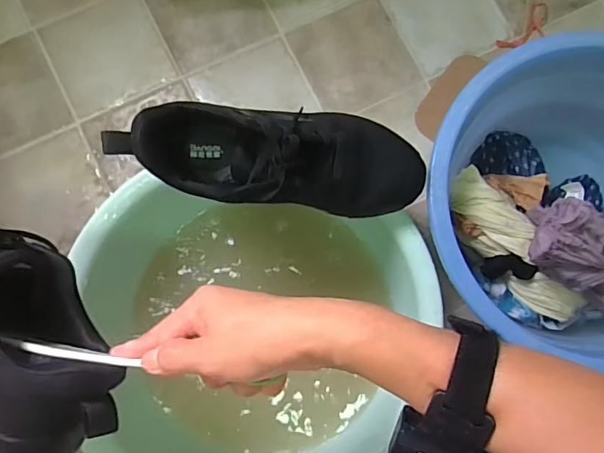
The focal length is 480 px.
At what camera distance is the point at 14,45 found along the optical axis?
736mm

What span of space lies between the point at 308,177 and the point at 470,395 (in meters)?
0.262

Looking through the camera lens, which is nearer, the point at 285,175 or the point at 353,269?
the point at 285,175

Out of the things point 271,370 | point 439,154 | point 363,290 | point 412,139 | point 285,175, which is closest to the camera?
point 271,370

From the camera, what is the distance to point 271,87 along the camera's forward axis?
0.707 m

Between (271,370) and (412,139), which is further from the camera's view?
(412,139)

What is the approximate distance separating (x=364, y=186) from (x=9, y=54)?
55.5 centimetres

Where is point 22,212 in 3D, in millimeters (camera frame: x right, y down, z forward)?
(-360, -16, 698)

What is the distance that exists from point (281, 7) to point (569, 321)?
57.5cm

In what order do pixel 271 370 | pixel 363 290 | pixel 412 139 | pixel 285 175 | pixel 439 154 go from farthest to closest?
pixel 412 139, pixel 363 290, pixel 439 154, pixel 285 175, pixel 271 370

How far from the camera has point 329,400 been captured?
0.562 metres

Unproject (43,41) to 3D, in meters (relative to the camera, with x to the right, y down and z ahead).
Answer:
(-0.347, -0.252, 0.736)

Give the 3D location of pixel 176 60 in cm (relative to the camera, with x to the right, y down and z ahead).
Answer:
(-16.9, -23.1, 72.2)

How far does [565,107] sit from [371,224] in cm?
31.0

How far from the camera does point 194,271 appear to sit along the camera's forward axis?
612mm

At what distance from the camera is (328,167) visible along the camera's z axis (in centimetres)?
45.6

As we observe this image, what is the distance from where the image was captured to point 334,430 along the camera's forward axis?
549 millimetres

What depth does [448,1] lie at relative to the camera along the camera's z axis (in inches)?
27.09

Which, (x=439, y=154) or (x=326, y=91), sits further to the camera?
(x=326, y=91)

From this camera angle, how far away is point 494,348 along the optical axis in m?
0.248

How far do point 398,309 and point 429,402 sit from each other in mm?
303

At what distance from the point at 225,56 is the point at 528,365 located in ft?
2.023

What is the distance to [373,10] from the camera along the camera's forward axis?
0.708 m
